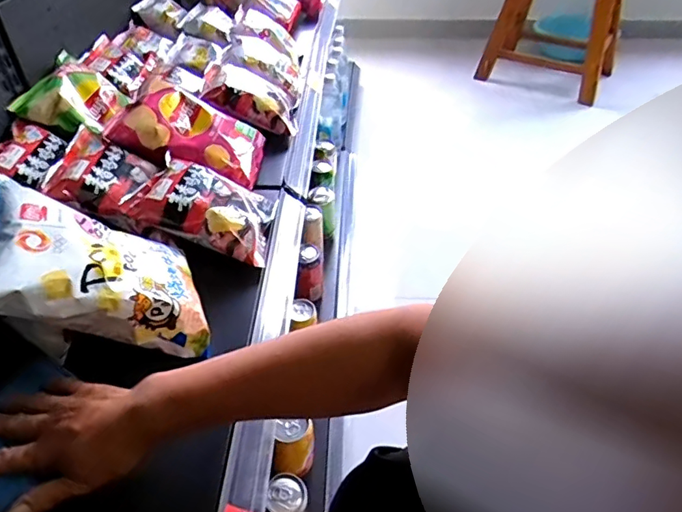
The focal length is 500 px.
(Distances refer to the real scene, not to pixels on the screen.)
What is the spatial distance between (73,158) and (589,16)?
249.2 cm

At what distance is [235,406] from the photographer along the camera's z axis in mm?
404

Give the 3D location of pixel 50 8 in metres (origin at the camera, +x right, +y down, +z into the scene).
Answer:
(-0.441, -0.375, 0.751)

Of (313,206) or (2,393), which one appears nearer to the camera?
(2,393)

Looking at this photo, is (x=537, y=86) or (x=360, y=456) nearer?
(x=360, y=456)

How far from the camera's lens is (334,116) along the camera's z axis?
1.44m

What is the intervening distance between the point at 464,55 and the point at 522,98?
1.054 ft

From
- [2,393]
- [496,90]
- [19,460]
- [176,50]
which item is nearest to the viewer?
[19,460]

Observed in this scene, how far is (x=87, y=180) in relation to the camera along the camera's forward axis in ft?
1.99

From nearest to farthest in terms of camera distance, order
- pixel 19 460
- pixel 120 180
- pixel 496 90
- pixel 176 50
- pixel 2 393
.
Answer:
pixel 19 460 → pixel 2 393 → pixel 120 180 → pixel 176 50 → pixel 496 90

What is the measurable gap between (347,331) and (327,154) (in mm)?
971

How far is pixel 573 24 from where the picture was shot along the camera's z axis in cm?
239.6

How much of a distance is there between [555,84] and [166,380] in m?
2.24

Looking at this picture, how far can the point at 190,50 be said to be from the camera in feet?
3.15

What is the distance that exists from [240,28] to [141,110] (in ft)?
1.48

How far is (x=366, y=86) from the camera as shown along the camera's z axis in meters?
2.17

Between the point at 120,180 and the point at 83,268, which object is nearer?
the point at 83,268

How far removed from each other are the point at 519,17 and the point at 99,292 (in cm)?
238.5

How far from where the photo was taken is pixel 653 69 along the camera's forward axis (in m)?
2.02

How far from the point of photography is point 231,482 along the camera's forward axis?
0.44 m

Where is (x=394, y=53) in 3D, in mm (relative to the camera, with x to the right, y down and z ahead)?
(247, -940, 2336)

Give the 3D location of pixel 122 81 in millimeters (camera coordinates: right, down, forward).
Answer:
(-371, -295, 843)

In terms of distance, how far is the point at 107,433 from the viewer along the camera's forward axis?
1.295 ft
